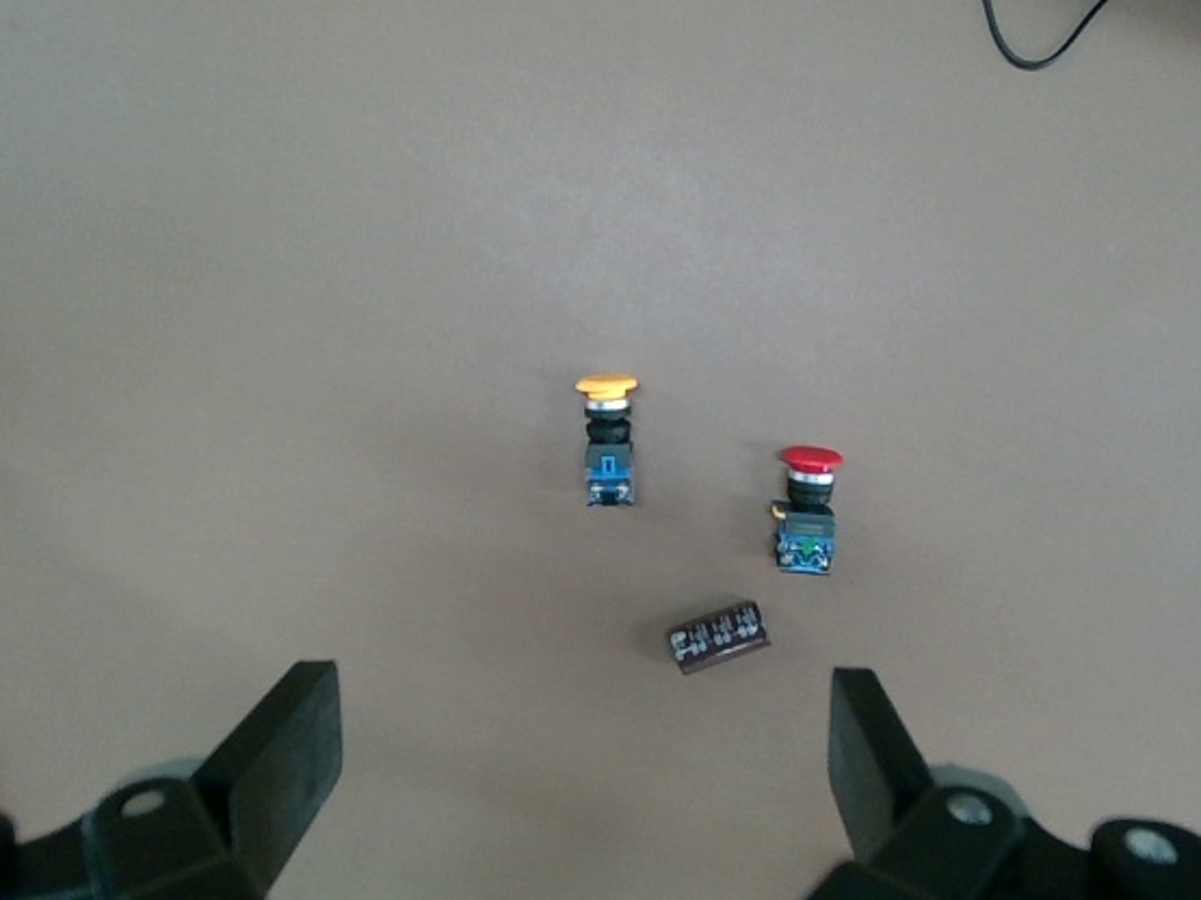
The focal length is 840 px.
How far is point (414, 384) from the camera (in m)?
0.56
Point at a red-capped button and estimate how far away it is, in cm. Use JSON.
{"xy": [806, 507], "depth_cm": 53.6}
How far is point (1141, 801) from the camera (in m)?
0.56
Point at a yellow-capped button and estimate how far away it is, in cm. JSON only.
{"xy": [609, 440], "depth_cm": 52.6}
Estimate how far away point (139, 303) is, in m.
0.56
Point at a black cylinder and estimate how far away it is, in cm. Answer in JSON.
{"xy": [721, 632], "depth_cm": 53.6}
